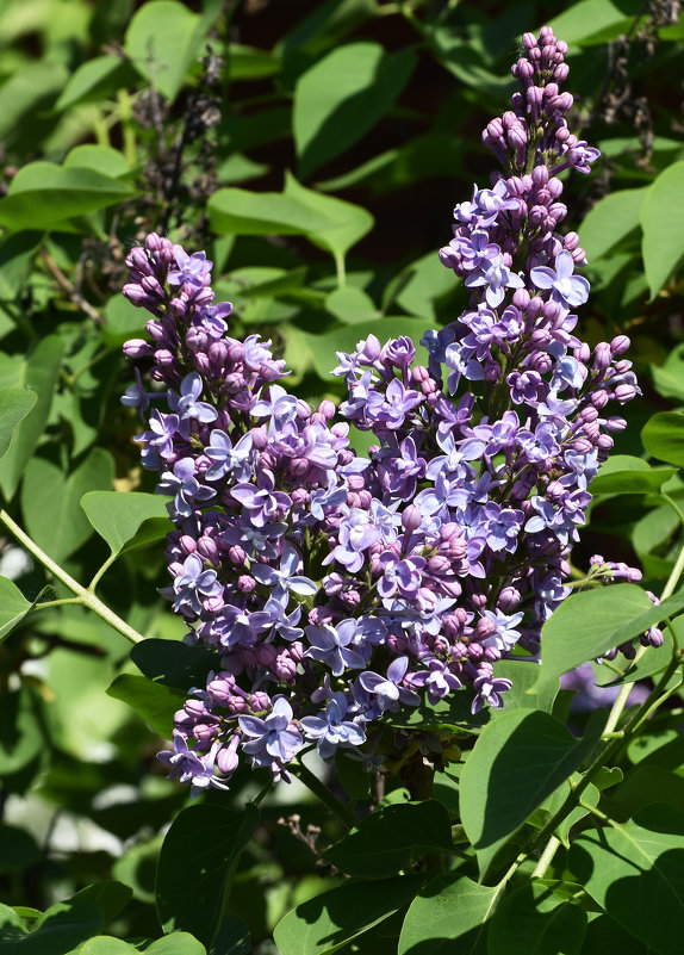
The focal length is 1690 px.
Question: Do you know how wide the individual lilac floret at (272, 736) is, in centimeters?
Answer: roughly 1.8 centimeters

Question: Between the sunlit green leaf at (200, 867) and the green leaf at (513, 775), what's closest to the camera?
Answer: the green leaf

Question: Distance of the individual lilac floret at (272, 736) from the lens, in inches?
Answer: roughly 17.7 inches

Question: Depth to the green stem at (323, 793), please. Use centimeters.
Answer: roughly 51.1 centimeters

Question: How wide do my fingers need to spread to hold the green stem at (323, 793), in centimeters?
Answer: roughly 0.4 centimeters

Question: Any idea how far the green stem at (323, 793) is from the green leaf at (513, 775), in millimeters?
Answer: roughly 108 millimeters

